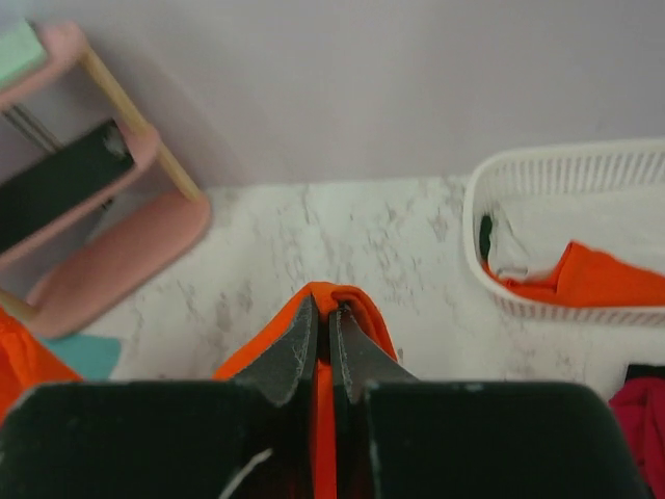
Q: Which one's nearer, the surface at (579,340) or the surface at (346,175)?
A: The surface at (579,340)
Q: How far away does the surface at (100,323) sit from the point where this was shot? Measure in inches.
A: 28.0 inches
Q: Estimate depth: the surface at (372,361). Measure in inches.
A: 3.5 inches
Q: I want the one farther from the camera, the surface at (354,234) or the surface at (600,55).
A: The surface at (354,234)
